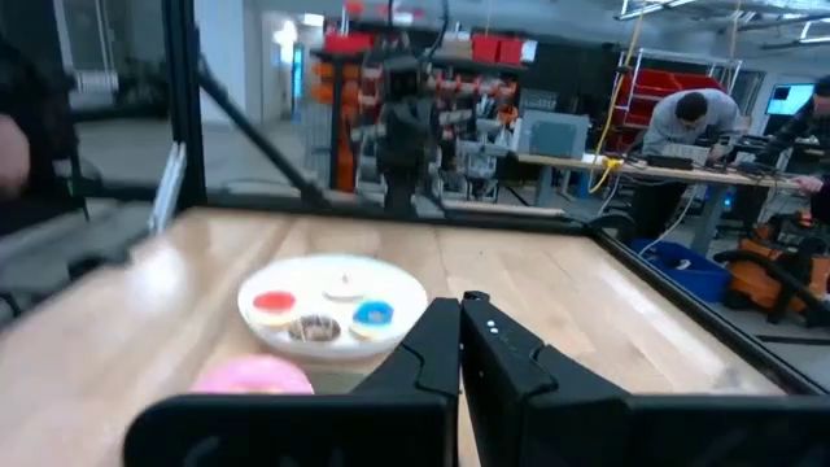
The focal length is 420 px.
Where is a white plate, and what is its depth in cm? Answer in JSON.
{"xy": [301, 276], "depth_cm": 49.3}
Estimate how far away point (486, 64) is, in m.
2.15
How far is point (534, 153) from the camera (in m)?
2.27
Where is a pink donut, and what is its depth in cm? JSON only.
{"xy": [257, 374], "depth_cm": 27.6}
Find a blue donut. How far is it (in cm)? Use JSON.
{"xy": [372, 315], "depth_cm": 41.5}
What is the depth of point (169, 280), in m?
0.48
